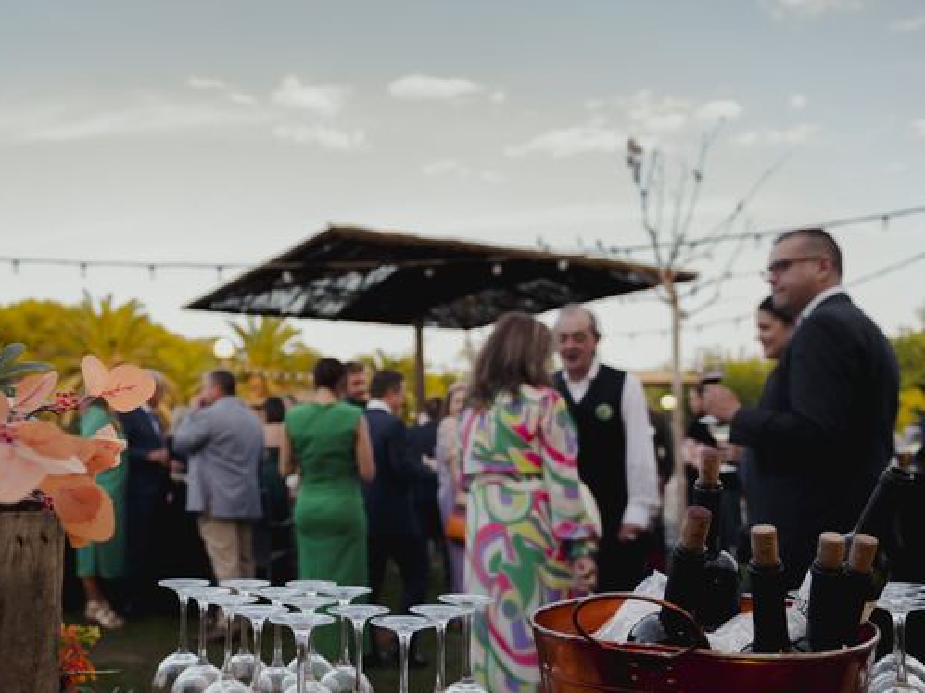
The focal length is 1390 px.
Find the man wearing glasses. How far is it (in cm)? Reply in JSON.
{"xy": [814, 403], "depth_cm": 379.5}
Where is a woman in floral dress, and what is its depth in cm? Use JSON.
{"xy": [519, 506], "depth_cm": 448.9}
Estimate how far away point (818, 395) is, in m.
3.787
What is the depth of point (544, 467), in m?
4.491
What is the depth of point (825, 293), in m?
3.988
